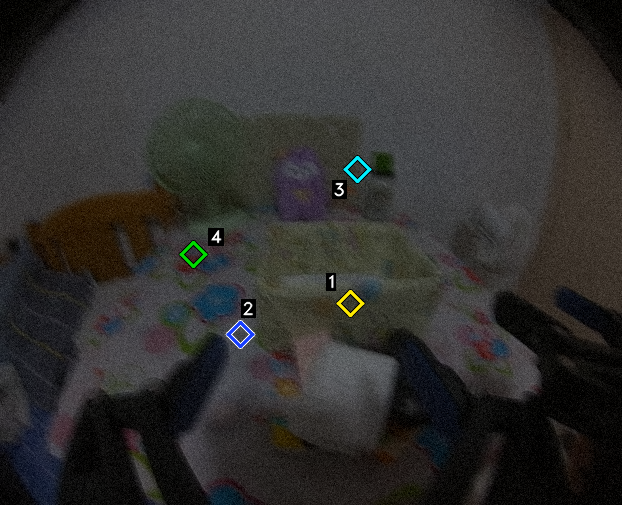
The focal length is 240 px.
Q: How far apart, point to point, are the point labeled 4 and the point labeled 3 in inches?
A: 20.6 in
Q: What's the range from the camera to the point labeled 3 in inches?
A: 26.7 in
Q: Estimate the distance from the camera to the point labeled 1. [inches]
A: 8.8 in
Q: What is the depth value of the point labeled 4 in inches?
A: 18.1 in
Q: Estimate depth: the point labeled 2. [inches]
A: 11.3 in
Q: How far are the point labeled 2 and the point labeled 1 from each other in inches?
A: 6.0 in
